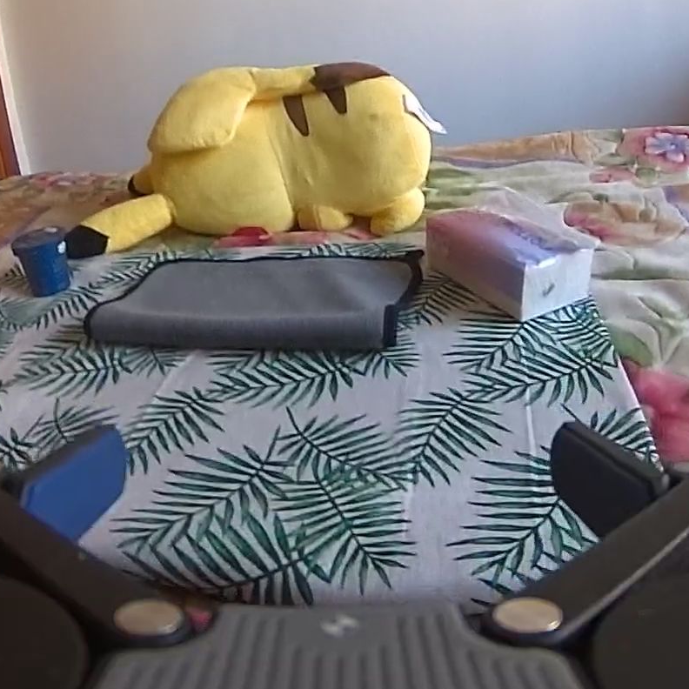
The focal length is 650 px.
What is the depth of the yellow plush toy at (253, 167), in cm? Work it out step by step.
True size ≈ 21.7 cm
Opposite edges: (246, 68), (258, 226)
Apparent size = √((258 - 246)² + (226 - 68)²) = 158 px
Distance = focal length · true size / apparent size = 650 · 21.7 / 158 = 89.3 cm
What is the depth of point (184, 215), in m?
0.839
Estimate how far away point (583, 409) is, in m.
0.431
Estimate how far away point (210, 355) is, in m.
0.543
